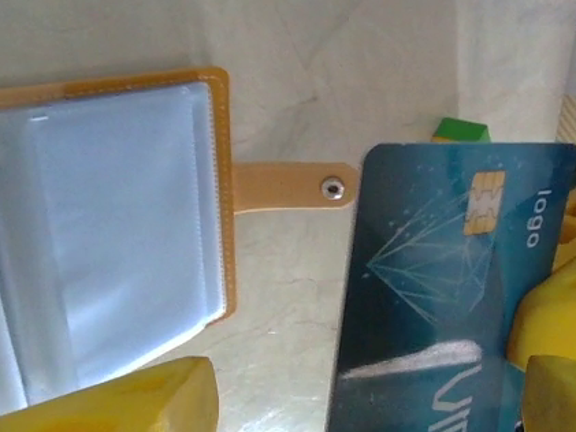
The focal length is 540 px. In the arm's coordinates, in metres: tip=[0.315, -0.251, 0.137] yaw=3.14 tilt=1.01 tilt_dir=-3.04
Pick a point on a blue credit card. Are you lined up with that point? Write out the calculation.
Blue credit card: at (448, 317)
Where the gripper would land if it went straight down: (368, 385)
Offset right in the picture ≈ 0.012 m
Offset up in the picture ≈ 0.011 m
Picture right, in the arm's axes = (cos(yaw), sin(yaw)) = (cos(3.14), sin(3.14)) = (-1.000, 0.002)
Picture up, in the arm's axes = (-sin(yaw), cos(yaw)) = (-0.002, -1.000)
Move = offset right × picture right + offset up × picture up = 0.012 × (-1.000, 0.002) + 0.011 × (-0.002, -1.000) = (-0.012, -0.011) m
Target = tip + move = (0.315, -0.251) + (-0.012, -0.011) = (0.303, -0.262) m
Length of the move = √((-0.012)² + (-0.011)²) = 0.016 m
Lined up (within 0.02 m)? 0.016 < 0.02, so yes
